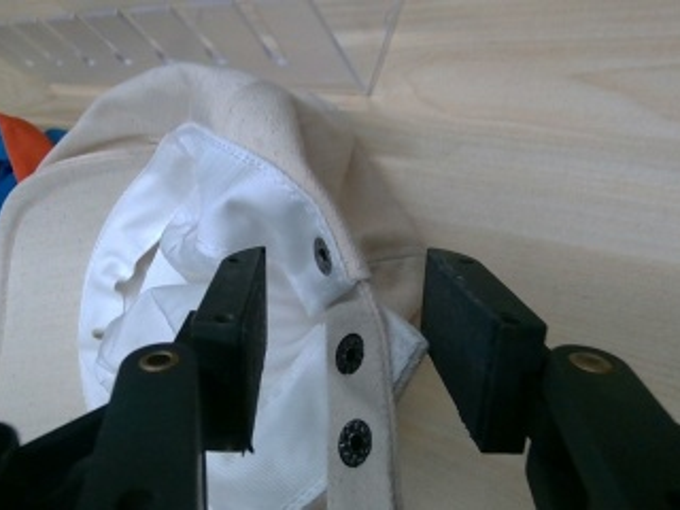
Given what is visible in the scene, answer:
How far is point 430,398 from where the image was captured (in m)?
0.183

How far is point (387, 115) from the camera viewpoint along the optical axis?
224 millimetres

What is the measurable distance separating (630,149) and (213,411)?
0.178 meters

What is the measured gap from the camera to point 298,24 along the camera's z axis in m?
0.190

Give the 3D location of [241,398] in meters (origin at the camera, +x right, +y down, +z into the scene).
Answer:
(-0.016, 0.023, 0.074)

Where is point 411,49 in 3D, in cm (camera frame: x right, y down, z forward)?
(3.4, -10.0, 22.8)

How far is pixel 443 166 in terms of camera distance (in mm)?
206

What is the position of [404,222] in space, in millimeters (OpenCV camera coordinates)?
(28, -14, 202)

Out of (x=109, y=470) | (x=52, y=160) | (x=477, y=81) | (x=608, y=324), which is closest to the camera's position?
(x=109, y=470)

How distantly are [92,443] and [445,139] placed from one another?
7.27 inches

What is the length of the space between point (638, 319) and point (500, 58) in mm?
122

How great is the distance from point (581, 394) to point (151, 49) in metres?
0.262

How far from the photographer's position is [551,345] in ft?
0.564

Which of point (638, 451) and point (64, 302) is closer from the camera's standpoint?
point (638, 451)

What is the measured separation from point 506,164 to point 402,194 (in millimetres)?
44

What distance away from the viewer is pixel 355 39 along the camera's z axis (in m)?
0.242

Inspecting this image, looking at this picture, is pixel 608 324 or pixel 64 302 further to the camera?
pixel 64 302

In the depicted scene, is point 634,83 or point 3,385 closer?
point 634,83

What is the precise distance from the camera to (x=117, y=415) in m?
0.056

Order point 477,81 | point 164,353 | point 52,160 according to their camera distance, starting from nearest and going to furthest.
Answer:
point 164,353 < point 477,81 < point 52,160

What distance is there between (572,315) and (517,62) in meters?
0.111

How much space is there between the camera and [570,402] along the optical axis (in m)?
0.064

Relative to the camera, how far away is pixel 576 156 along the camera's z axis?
18.6 cm
